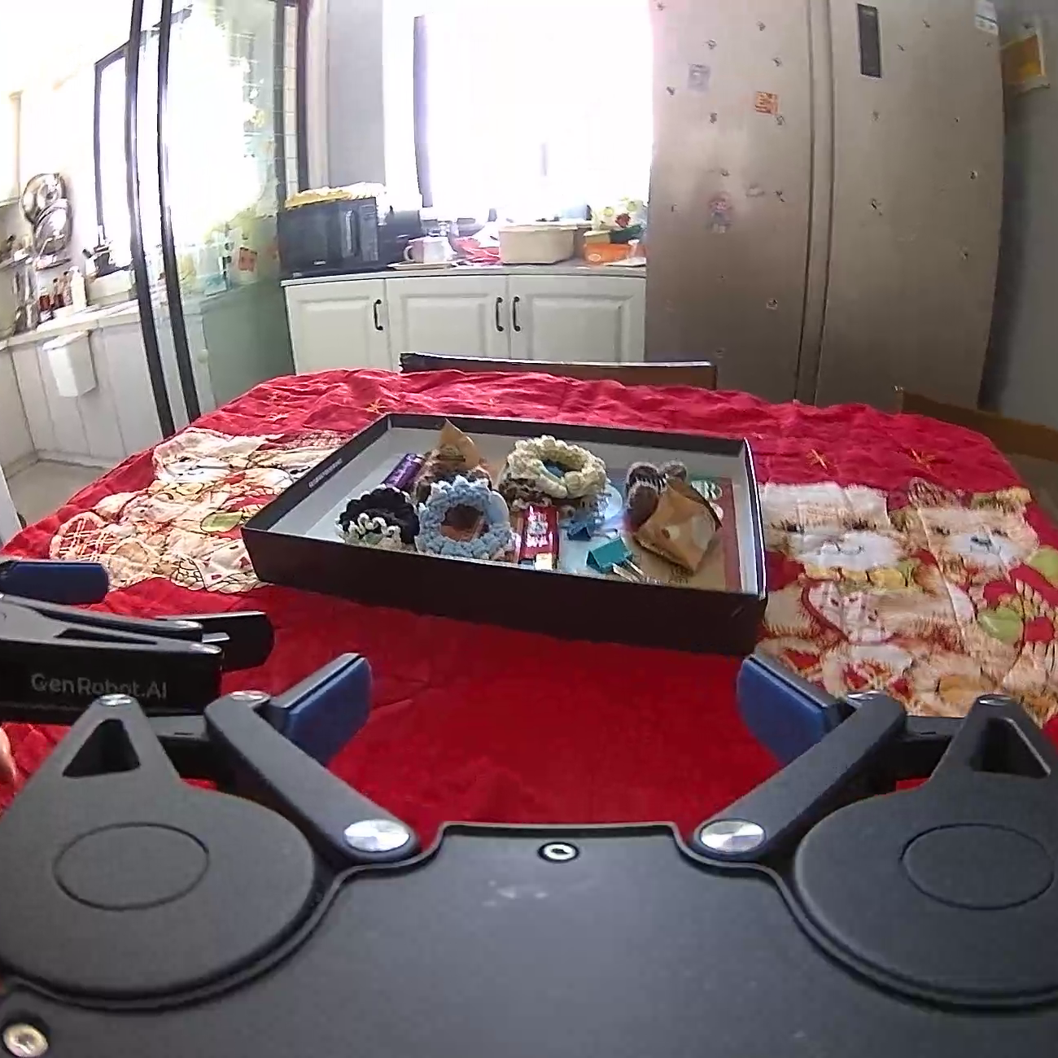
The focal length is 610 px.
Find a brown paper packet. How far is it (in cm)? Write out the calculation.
Pixel: (680, 531)
Opposite edges: (663, 556), (701, 496)
Size in the image = sqrt((701 - 663)^2 + (556 - 496)^2) = 71 px
Actual size: about 4.5 cm
Distance from the camera = focal length * actual size / size in the image = 610 * 4.5 / 71 = 38.7 cm
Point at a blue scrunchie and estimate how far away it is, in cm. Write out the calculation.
Pixel: (445, 494)
Opposite edges: (419, 513), (509, 521)
Size in the image = sqrt((509 - 419)^2 + (521 - 513)^2) = 90 px
Actual size: about 6.0 cm
Distance from the camera = focal length * actual size / size in the image = 610 * 6.0 / 90 = 40.7 cm
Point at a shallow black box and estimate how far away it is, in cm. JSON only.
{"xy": [291, 538], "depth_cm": 34.1}
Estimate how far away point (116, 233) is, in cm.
256.8
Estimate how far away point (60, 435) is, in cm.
248.0
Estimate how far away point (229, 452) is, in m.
0.564
